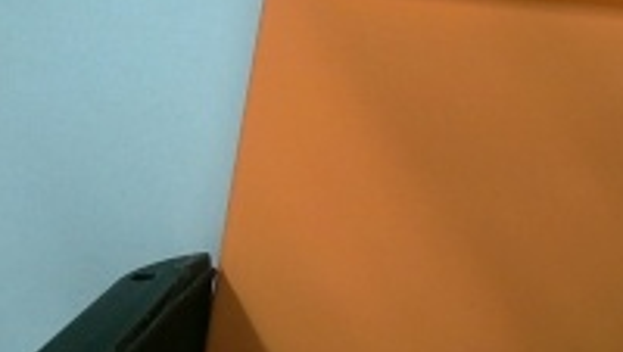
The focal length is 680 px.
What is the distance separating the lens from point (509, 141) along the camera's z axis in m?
0.083

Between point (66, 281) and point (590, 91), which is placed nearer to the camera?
point (590, 91)

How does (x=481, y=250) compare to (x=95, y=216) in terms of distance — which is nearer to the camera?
(x=481, y=250)

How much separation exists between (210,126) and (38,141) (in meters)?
0.029

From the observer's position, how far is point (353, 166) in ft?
0.280

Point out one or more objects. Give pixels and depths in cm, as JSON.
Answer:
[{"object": "case", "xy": [496, 272], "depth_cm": 7.8}]

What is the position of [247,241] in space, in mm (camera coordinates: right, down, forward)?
(-8, 8, 86)

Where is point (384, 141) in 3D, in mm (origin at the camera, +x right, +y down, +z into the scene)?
(9, -4, 86)

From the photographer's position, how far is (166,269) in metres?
0.085

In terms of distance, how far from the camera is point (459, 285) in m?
0.079

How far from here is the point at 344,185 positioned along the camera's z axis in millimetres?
85

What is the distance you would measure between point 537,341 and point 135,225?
0.067m

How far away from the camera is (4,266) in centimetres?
11.4

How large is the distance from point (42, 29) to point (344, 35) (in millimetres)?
63

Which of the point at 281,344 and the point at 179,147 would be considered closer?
the point at 281,344

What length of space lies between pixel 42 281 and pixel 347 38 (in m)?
0.063

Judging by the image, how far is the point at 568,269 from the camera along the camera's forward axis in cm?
7.7

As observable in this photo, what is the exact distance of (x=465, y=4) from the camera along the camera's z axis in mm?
89
